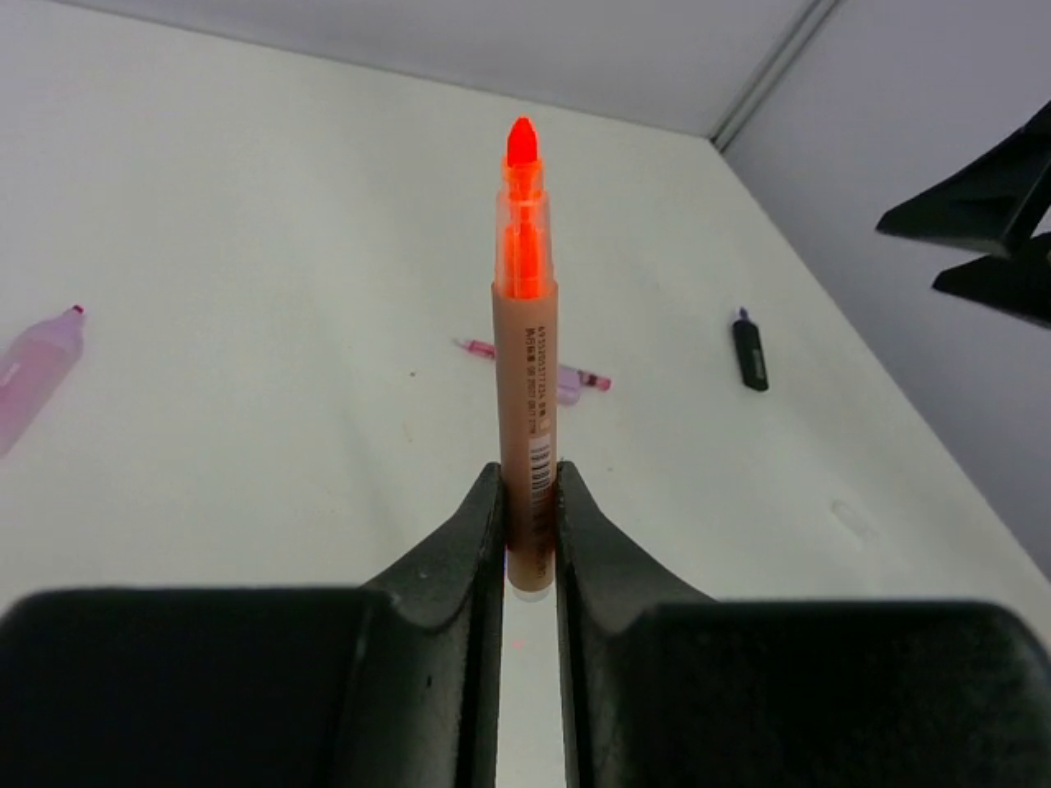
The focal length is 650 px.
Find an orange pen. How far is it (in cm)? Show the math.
Position in the image: (523, 283)
Endpoints: (496, 357), (557, 357)
Apparent size = 557 − 496 = 61 px
Actual size ≈ 1.0 cm
Distance from the camera = focal length × actual size ÷ apparent size = 650 × 1.0 ÷ 61 = 10.7 cm
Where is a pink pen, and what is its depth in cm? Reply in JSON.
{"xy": [45, 352], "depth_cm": 30.6}
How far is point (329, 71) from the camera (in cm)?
57.5
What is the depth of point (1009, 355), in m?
0.674
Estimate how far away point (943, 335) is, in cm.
72.4
